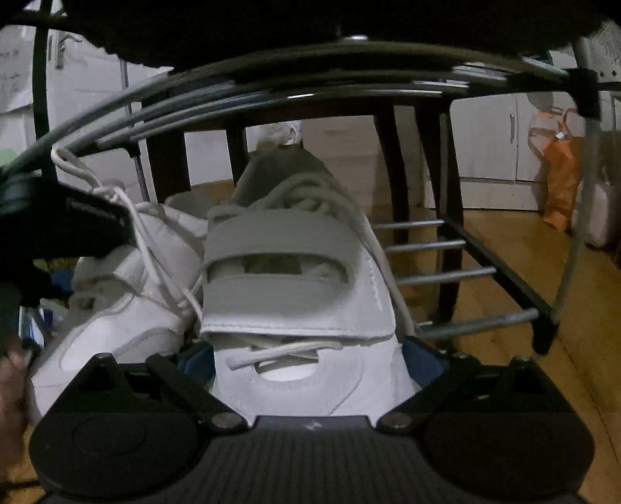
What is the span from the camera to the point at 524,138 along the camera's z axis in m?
0.846

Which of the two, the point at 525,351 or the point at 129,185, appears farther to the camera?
the point at 129,185

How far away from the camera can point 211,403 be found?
64 millimetres

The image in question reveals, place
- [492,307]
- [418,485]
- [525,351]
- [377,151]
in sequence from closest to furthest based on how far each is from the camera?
[418,485], [525,351], [492,307], [377,151]

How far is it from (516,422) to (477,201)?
1100mm

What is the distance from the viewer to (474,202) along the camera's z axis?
94.8 cm

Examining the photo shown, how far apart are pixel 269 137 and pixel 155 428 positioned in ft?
3.468

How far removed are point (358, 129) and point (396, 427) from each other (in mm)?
1094

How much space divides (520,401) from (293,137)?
1.109 meters

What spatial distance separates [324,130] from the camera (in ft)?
3.393

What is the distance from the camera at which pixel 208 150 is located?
1361mm

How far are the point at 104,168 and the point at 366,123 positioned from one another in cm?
113.0

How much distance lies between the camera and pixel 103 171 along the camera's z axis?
1002 millimetres

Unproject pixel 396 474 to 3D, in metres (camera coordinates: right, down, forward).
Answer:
(0.015, 0.038, 0.041)

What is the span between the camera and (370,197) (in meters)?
1.113

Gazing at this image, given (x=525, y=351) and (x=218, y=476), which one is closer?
(x=218, y=476)

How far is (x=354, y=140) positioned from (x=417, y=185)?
29.1 centimetres

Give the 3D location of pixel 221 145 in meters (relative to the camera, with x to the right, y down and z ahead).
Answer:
(-0.459, -0.605, 1.346)

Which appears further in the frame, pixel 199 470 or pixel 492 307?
pixel 492 307

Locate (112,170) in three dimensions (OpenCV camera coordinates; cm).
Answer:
(-91.1, -43.4, 105.4)

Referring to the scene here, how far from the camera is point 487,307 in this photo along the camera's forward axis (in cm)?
42.7

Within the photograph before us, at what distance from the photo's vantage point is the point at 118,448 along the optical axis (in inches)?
1.60

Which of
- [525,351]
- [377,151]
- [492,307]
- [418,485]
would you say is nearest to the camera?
[418,485]
